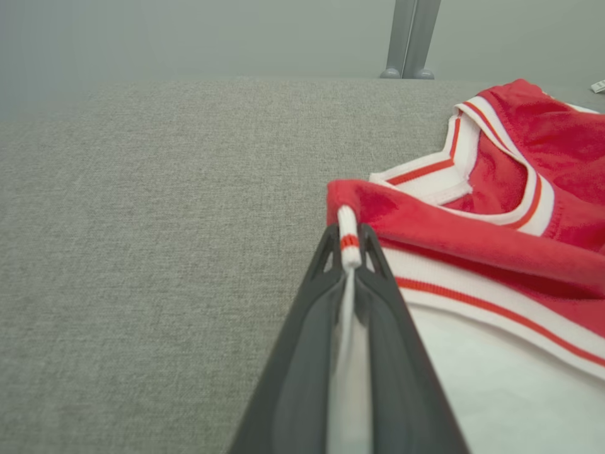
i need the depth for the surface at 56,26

roughly 51.6 centimeters

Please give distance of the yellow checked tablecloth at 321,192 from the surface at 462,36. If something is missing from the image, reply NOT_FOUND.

NOT_FOUND

